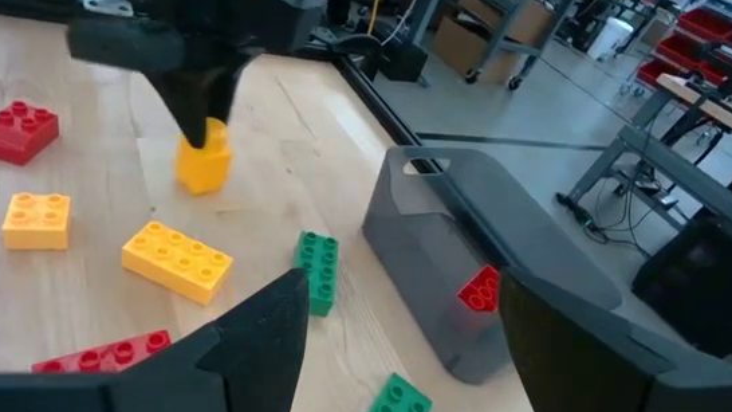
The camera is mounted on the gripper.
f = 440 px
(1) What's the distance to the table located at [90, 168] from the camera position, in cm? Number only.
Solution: 33.6
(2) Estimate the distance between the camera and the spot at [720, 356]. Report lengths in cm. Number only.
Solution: 188.1
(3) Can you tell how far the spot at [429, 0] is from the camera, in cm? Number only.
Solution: 291.5
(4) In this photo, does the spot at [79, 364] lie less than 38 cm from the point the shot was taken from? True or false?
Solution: true
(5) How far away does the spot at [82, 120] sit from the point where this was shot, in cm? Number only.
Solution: 37.0
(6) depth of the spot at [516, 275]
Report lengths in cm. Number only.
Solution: 9.9
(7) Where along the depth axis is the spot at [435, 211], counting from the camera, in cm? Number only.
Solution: 45.9
